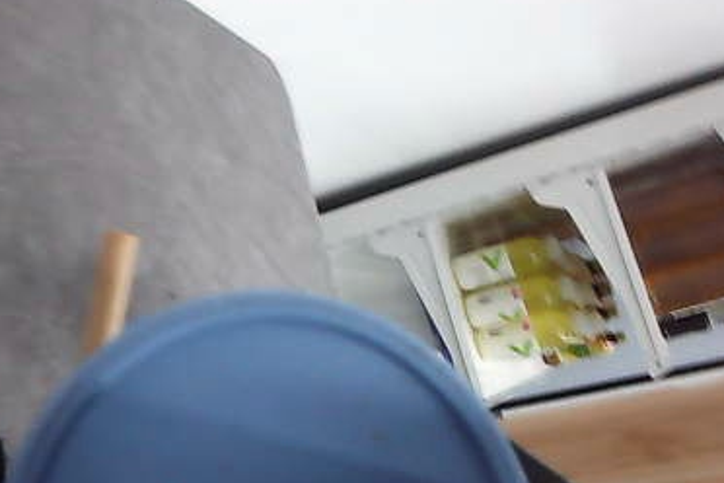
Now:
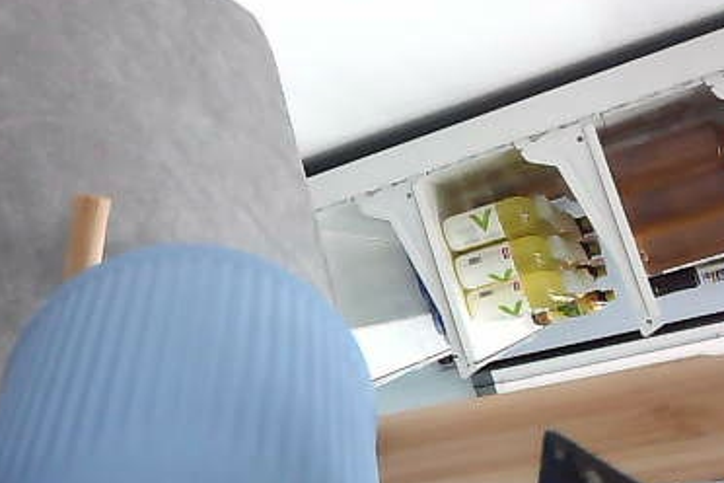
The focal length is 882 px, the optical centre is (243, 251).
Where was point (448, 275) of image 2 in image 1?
[458, 314]
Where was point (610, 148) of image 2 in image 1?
[620, 193]
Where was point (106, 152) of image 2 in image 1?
[125, 190]
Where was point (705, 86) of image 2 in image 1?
[715, 133]
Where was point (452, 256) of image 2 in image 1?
[462, 295]
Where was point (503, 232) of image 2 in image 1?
[513, 273]
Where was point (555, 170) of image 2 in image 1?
[565, 213]
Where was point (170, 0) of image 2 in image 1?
[190, 45]
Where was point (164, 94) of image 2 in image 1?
[182, 134]
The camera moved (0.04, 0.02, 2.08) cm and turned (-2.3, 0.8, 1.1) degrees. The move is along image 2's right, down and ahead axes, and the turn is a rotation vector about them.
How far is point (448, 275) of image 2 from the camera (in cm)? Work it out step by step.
Match in image 1: (458, 314)
Lens distortion: small
Without the rotation = (458, 314) rotated by (2.3, -0.8, -1.1) degrees = (445, 274)
Shift in x = 445 - 448 = -3 px, too small to triangulate
Depth ≈ 166.6 cm
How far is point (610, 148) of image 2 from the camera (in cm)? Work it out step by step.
Match in image 1: (620, 193)
Lens distortion: small
Without the rotation = (620, 193) rotated by (2.3, -0.8, -1.1) degrees = (605, 151)
Shift in x = 605 - 610 = -5 px, too small to triangulate
Depth ≈ 159.9 cm
